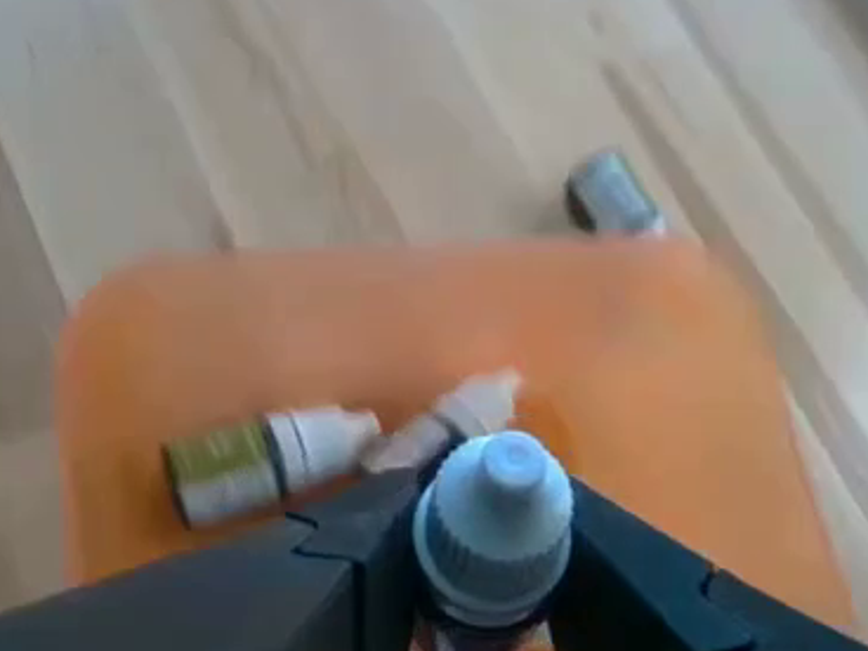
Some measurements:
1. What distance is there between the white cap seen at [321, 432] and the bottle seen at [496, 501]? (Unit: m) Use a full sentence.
The bottle seen at [496, 501] lies at a distance from the white cap seen at [321, 432] of about 0.083 m.
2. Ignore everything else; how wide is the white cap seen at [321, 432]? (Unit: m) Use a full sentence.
To fit around the white cap seen at [321, 432], the fingers should spread 0.014 m.
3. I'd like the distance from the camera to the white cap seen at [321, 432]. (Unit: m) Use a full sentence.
The white cap seen at [321, 432] lies at roughly 0.155 m from the camera.
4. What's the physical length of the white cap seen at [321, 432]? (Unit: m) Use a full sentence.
The real-world length of the white cap seen at [321, 432] comes to approximately 0.022 m.
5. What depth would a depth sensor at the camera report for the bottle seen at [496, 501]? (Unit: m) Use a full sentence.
In this image, the depth of the bottle seen at [496, 501] is roughly 0.077 m.
